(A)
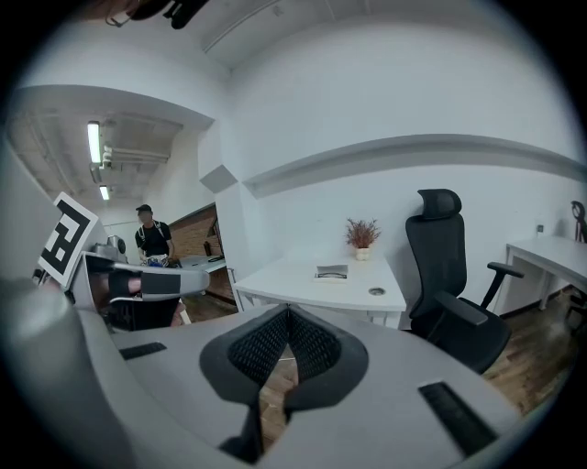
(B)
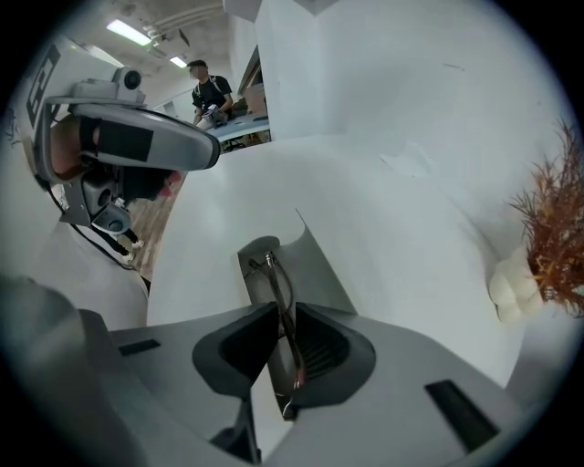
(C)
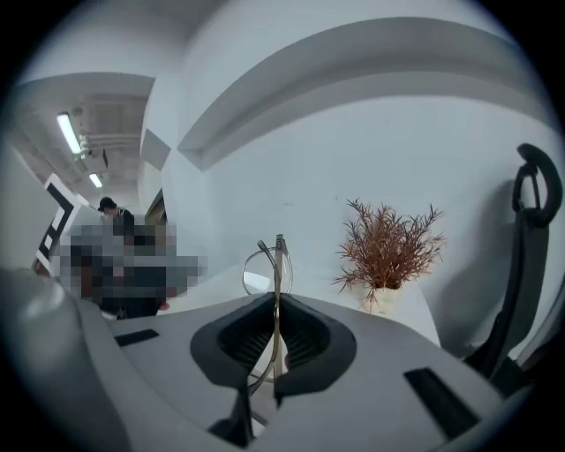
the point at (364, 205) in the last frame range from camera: 0.33m
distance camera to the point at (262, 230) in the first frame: 1.30m
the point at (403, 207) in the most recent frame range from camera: 0.28m
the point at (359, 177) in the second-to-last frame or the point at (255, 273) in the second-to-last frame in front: the point at (255, 273) in the second-to-last frame
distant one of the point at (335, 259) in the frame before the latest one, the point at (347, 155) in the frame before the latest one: the point at (347, 155) in the frame before the latest one
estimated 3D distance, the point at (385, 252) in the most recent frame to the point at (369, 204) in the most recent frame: 0.15m
